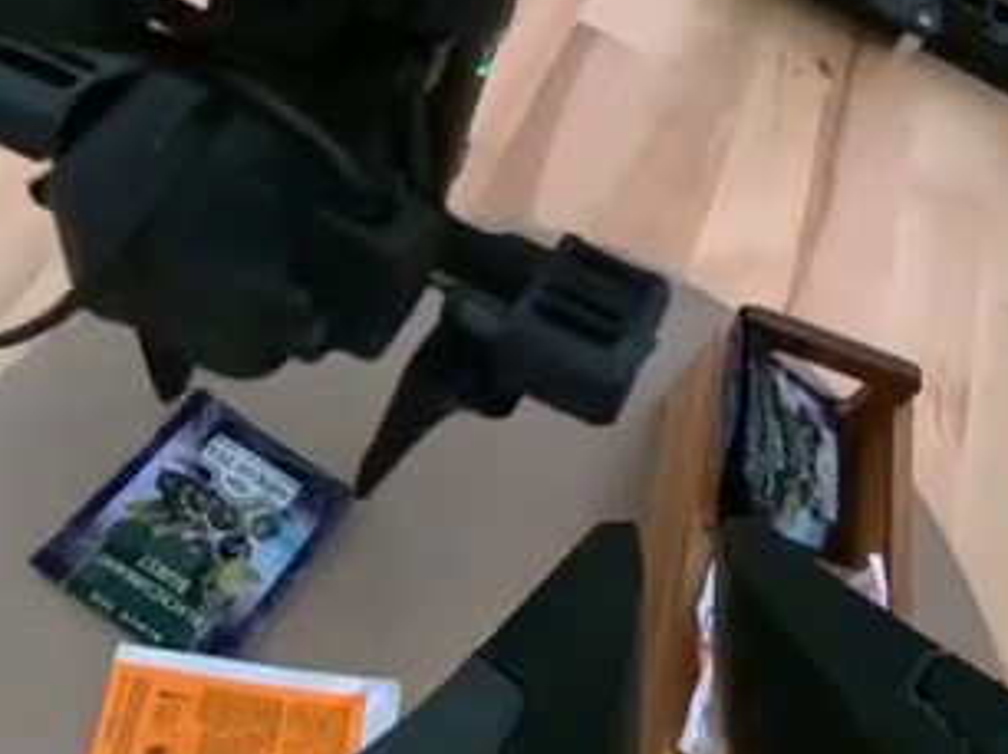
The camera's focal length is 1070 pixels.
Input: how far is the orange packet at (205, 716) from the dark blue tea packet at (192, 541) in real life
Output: about 2.1 in
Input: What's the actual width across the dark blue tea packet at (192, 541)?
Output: about 2.5 in
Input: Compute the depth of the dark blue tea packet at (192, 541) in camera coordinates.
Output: about 12.7 in
